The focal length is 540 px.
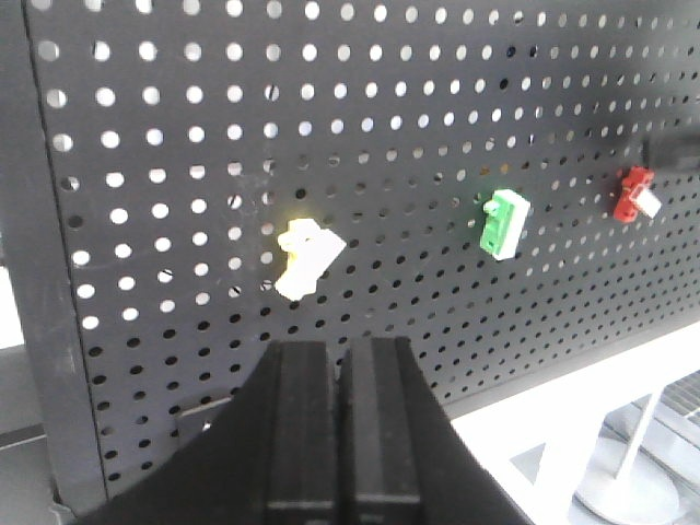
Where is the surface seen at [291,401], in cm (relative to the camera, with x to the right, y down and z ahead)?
(-0.7, 2.6, 8.6)

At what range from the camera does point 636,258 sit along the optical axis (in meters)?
0.43

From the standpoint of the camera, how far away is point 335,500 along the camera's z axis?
2.67 inches

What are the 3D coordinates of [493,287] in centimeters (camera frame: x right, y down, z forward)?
(10.4, 3.2, 35.7)

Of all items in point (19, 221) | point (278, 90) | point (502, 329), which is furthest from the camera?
point (502, 329)

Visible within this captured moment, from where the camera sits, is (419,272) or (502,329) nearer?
(419,272)

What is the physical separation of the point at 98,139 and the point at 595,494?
1527mm

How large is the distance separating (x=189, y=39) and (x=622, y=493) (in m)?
1.57

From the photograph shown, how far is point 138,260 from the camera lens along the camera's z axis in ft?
0.77

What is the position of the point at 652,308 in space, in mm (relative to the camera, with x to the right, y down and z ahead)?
(283, 63, 487)

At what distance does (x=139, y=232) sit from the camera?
0.750ft

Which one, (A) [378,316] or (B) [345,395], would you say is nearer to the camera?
(B) [345,395]

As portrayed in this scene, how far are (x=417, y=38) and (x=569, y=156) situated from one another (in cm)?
14.4

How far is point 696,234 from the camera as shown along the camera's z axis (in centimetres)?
46.7

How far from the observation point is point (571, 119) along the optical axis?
323 millimetres

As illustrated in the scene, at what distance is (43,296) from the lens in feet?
0.73

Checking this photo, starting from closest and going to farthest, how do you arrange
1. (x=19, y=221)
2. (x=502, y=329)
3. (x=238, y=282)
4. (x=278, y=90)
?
(x=19, y=221) → (x=278, y=90) → (x=238, y=282) → (x=502, y=329)

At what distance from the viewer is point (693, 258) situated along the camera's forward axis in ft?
1.59

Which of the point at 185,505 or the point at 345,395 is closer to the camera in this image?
the point at 185,505

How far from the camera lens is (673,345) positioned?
20.78 inches

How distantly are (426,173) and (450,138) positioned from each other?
0.02m

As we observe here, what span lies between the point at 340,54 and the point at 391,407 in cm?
18.6

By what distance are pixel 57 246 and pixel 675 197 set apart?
42.9 cm
